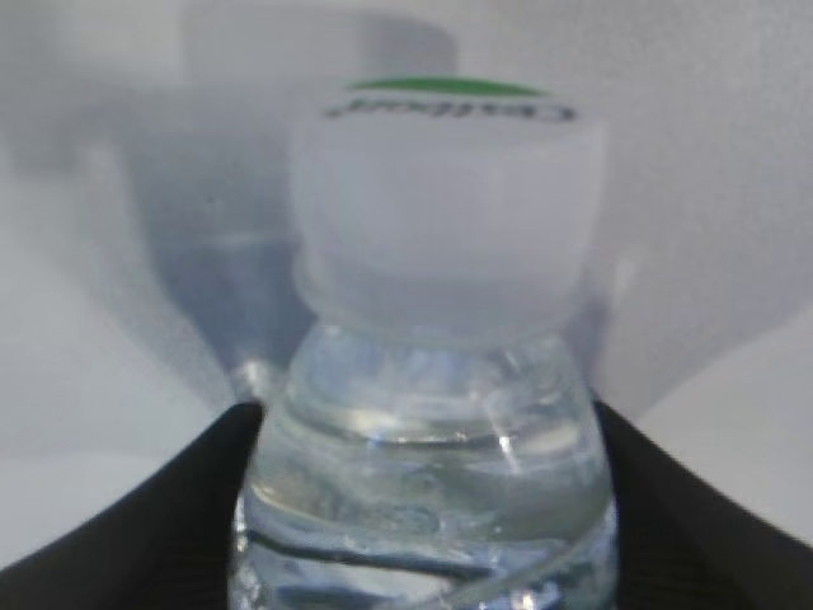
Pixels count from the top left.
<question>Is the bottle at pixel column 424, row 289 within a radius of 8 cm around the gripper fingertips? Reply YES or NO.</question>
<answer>YES</answer>
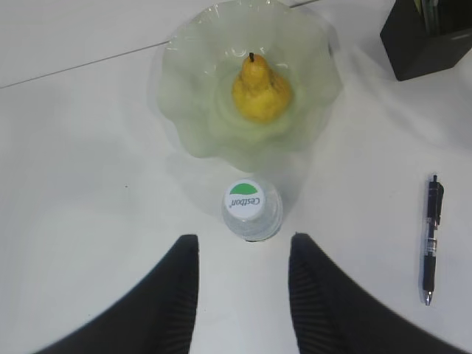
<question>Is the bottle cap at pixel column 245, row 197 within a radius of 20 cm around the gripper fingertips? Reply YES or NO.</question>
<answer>YES</answer>
